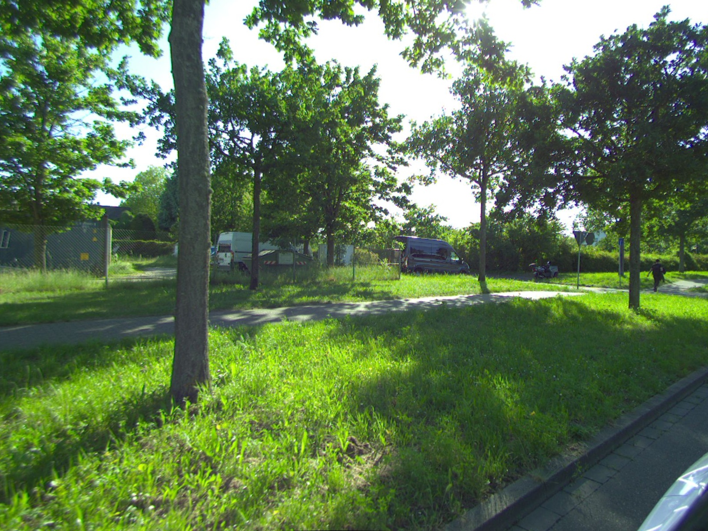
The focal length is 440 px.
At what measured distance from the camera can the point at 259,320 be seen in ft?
26.7

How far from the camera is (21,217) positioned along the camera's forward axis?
1307cm

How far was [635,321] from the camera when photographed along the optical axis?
387 inches

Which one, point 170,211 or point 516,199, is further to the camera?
point 170,211

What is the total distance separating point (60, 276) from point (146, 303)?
15.6 feet

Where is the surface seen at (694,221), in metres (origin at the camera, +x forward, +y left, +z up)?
(41.48, -31.31, 3.89)

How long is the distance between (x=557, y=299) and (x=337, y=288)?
623 centimetres

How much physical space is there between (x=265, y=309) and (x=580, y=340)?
608 cm

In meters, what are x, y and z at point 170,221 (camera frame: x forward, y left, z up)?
(62.05, 26.32, 6.03)

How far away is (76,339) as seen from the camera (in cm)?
607

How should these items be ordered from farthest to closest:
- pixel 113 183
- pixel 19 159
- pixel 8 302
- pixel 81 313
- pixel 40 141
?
1. pixel 113 183
2. pixel 40 141
3. pixel 19 159
4. pixel 8 302
5. pixel 81 313

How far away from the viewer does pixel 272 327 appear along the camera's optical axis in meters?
6.67

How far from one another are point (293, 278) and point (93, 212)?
64.7m

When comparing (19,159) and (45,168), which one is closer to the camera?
(19,159)

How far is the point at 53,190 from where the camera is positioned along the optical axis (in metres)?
13.4

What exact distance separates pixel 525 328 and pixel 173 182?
6253cm

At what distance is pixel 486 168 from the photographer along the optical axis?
20713 mm

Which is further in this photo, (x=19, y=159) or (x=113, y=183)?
(x=113, y=183)

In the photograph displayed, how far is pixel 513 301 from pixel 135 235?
58561 millimetres

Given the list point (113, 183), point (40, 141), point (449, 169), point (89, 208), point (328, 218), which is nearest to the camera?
point (40, 141)

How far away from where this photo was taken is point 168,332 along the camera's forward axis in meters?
6.03

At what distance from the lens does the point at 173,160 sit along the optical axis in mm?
11659

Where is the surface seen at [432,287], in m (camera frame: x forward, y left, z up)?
(15.42, -2.75, -0.74)
